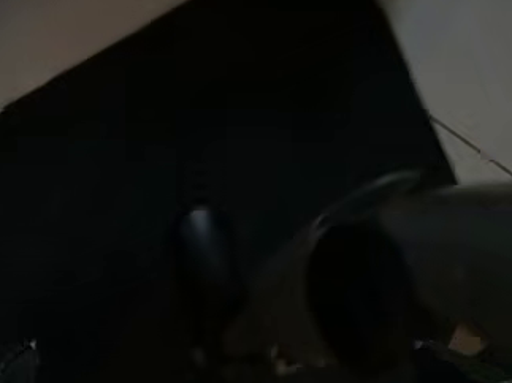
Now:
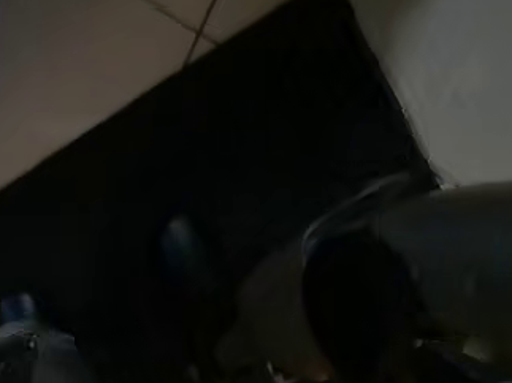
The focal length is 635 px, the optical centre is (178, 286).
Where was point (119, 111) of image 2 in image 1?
[129, 35]
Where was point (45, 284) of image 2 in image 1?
[50, 204]
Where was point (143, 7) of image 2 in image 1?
out of view
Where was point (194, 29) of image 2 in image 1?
out of view
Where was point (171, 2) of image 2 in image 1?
out of view
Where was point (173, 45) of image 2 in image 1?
out of view
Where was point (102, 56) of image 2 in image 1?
out of view
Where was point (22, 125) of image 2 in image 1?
[32, 42]
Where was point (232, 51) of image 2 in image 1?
out of view
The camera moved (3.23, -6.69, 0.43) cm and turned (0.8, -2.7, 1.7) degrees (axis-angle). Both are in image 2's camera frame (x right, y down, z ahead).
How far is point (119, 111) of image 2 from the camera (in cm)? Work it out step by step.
Match in image 1: (129, 35)
Lens distortion: small
Without the rotation = (129, 35) rotated by (-0.8, 2.7, -1.7) degrees = (152, 47)
Shift in y = 47 − 111 = -64 px
Pixels from centre = 47 − 286 = -239 px
Depth = (focal length × move down − pixels from centre × move ahead) / shift = (635 × (-6.69) − (-239) × 0.43) / (-64) = (-4248.15 − (-102.77)) / (-64) = -4145.38 / (-64) = 64.8 cm
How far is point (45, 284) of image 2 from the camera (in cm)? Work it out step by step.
Match in image 1: (50, 204)
Lens distortion: small
Without the rotation = (50, 204) rotated by (-0.8, 2.7, -1.7) degrees = (79, 217)
Shift in y = 217 − 284 = -67 px
Pixels from centre = 217 − 286 = -69 px
Depth = (focal length × move down − pixels from centre × move ahead) / shift = (635 × (-6.69) − (-69) × 0.43) / (-67) = (-4248.15 − (-29.67)) / (-67) = -4218.48 / (-67) = 63.0 cm
